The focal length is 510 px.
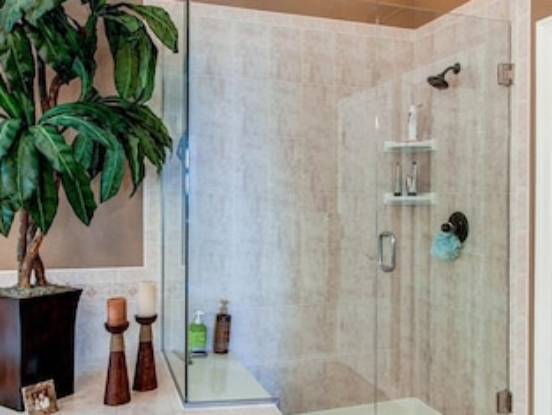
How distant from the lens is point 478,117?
2526mm

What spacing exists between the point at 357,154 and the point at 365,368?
118 cm

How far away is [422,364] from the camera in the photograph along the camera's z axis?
2.82 metres

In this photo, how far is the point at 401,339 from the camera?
285 centimetres

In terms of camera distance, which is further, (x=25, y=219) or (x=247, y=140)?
(x=247, y=140)

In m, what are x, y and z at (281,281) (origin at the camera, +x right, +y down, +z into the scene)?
(0.03, 0.39, 2.71)

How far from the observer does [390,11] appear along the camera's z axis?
8.73 feet

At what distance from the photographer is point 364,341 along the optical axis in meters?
2.79

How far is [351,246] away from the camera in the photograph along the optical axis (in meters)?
2.72

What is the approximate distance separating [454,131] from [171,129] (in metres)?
1.46

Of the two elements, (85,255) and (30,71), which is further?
(85,255)

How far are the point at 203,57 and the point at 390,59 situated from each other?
1.01 m

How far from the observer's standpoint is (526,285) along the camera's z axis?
2.25m

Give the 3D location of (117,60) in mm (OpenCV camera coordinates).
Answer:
(-658, -613, 2113)

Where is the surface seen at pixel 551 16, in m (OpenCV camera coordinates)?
(1.17, -0.81, 2.08)

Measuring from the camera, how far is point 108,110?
6.51 feet

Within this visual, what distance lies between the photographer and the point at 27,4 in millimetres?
1702

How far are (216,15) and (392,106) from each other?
1024 millimetres

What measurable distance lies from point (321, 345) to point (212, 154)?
119 centimetres

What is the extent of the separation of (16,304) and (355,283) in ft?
5.33
